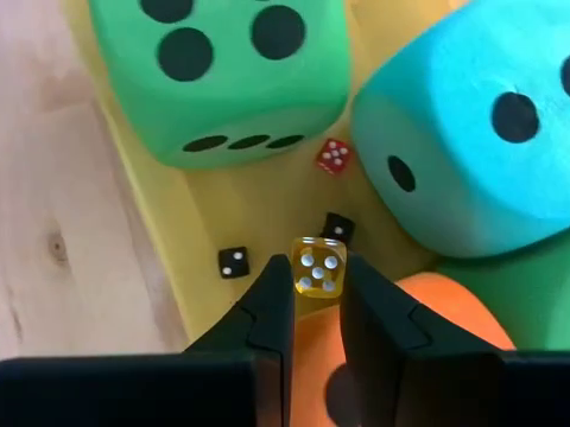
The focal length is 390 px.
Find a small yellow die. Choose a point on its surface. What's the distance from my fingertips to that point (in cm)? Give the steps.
Where the fingertips would meet: at (325, 279), depth: about 10.9 cm
Small yellow die: at (318, 254), depth: about 10.4 cm
Forward = object depth - fingertip depth = 10.4 - 10.9 = -0.5 cm
Right of the fingertips: about -0.2 cm
Down from the fingertips: about -0.7 cm
Distance = sqrt(forward^2 + right^2 + down^2) = sqrt((-0.5)^2 + (-0.2)^2 + (-0.7)^2) = 0.9 cm
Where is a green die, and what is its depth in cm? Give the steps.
Pixel: (229, 67)
Edge pixels: (112, 84), (349, 84)
Span in the image = 349 - 112 = 237 px
Physical span: about 7.6 cm
Distance from the camera = focal length * physical span / span in the image = 390 * 7.6 / 237 = 12.5 cm
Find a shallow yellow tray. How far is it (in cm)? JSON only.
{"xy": [255, 205], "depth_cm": 19.6}
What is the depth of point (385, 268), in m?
0.196
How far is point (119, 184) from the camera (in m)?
0.193
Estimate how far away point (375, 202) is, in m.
0.200
